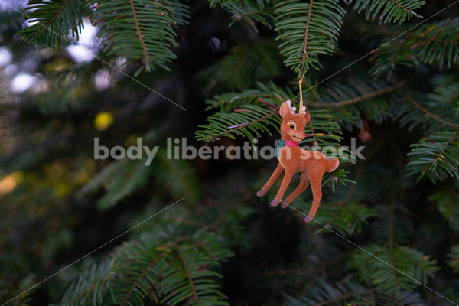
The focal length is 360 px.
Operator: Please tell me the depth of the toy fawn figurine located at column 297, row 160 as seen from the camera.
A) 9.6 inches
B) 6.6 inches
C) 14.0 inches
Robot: A)
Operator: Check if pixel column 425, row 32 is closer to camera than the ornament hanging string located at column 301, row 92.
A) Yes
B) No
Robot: B)
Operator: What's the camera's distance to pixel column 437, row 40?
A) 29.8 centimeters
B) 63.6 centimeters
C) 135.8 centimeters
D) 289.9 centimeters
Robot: A)
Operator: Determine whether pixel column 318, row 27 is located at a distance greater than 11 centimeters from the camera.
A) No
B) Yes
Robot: B)
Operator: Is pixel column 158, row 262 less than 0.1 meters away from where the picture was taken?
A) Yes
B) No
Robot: B)
